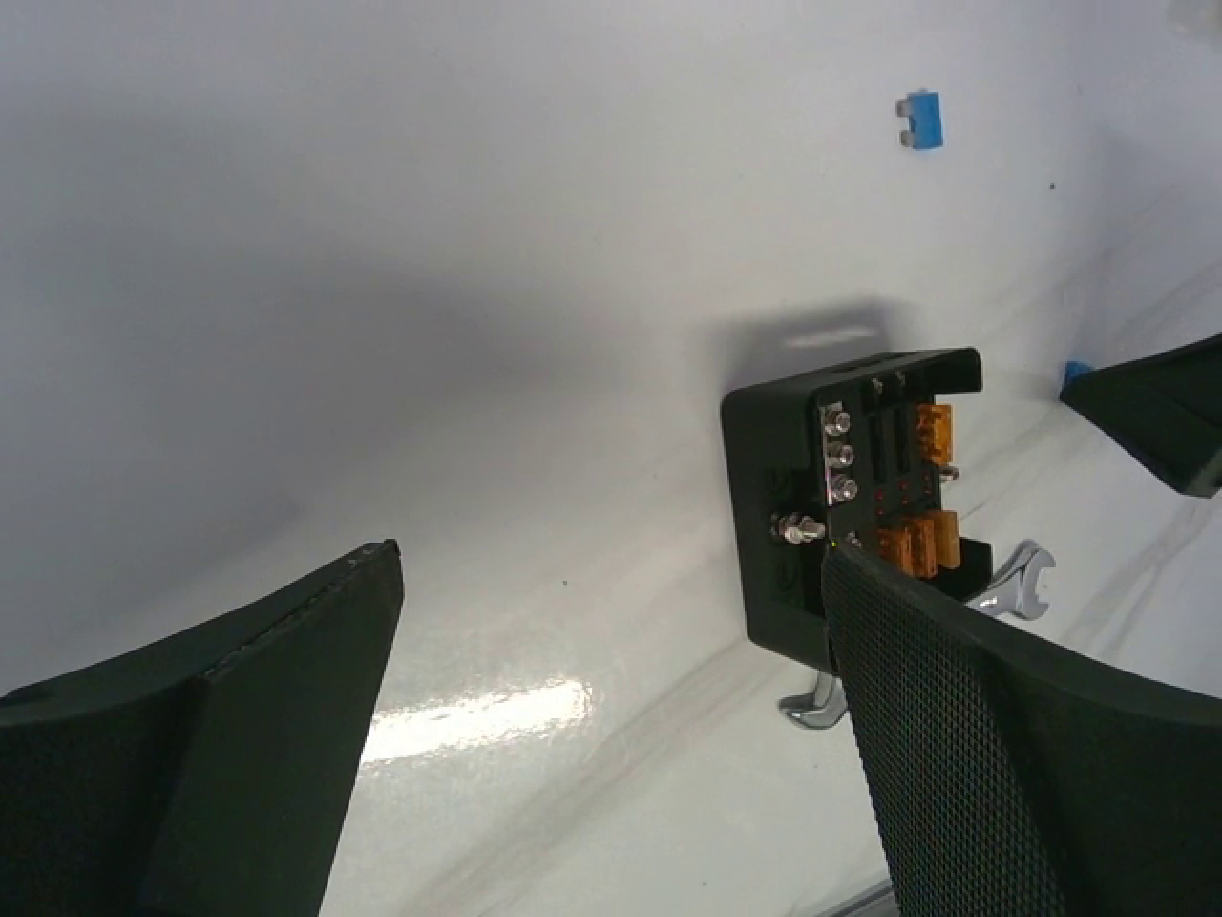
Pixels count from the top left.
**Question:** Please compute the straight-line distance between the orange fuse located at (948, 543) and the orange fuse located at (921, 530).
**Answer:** approximately 1.4 cm

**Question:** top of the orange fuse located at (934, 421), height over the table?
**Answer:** approximately 3.2 cm

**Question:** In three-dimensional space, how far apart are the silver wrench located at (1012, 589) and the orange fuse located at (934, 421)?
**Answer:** approximately 13.0 cm

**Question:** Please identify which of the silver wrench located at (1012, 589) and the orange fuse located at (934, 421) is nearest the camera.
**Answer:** the orange fuse

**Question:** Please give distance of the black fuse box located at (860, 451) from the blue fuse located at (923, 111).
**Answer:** approximately 13.3 cm

